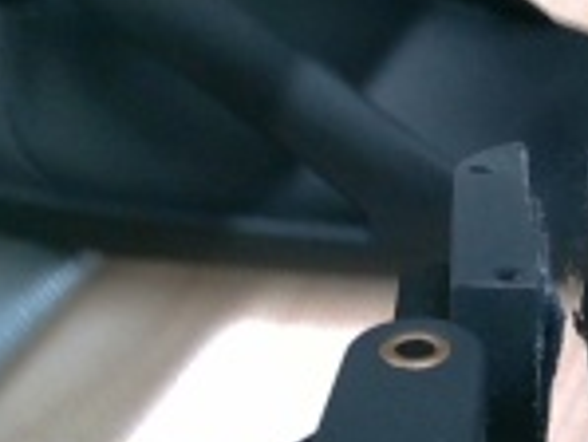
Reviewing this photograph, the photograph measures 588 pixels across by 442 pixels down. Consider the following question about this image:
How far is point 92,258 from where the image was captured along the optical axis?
0.853ft

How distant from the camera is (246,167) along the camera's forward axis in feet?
0.814

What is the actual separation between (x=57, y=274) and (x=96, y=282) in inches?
0.46

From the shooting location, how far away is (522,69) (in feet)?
0.906

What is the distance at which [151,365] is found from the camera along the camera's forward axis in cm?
25.3

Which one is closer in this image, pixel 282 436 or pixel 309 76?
pixel 309 76

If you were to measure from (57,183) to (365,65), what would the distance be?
0.096 meters

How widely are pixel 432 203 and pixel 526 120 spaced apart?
0.208 feet

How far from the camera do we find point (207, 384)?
252mm

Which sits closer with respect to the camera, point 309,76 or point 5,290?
point 309,76

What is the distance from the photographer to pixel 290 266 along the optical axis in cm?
25.1

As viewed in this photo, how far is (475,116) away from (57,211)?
12.5 centimetres

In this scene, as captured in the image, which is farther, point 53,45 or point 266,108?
point 53,45

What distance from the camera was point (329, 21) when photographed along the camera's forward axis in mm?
271

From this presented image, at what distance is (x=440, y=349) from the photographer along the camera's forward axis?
0.073 m

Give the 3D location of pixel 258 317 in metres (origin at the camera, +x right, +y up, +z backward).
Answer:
(-0.009, -0.028, -0.261)

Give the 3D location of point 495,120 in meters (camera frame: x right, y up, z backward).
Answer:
(0.065, 0.032, -0.269)
